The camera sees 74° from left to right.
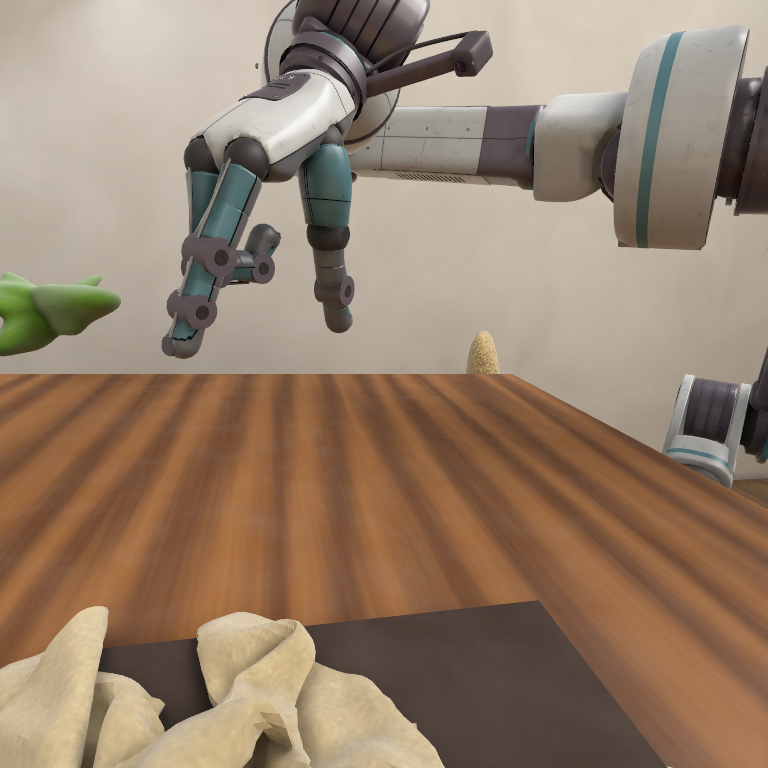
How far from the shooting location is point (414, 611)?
1.023 feet

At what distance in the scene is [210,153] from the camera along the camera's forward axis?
0.931 feet

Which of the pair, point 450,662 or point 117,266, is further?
point 117,266

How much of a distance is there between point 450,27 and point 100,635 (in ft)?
6.20

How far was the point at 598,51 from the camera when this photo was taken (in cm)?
173.6

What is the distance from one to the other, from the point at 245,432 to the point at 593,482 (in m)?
0.38

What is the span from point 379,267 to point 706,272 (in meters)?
1.35

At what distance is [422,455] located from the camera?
1.810 ft

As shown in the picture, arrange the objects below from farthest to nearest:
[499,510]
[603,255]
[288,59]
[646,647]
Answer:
[603,255]
[499,510]
[288,59]
[646,647]

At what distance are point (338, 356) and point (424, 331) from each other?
0.33 m

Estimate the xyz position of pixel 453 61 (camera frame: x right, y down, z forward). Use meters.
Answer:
(0.048, -0.222, 0.351)

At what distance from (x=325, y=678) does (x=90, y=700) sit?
3.70 inches

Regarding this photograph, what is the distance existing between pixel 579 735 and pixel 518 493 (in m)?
0.27

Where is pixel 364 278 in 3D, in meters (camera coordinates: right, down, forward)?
(-0.067, -0.365, 1.762)

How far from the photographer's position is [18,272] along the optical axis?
152.9cm

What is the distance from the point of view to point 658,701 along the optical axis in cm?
25.7

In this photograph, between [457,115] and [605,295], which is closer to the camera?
[457,115]

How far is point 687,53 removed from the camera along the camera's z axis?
1.691ft

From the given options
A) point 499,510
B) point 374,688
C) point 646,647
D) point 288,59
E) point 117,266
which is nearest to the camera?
point 374,688

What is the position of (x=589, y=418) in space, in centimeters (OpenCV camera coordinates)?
(28.9, 4.8, 71.5)

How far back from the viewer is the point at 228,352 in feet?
5.66

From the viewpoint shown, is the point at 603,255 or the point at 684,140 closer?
the point at 684,140

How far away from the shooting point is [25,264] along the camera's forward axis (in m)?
1.53
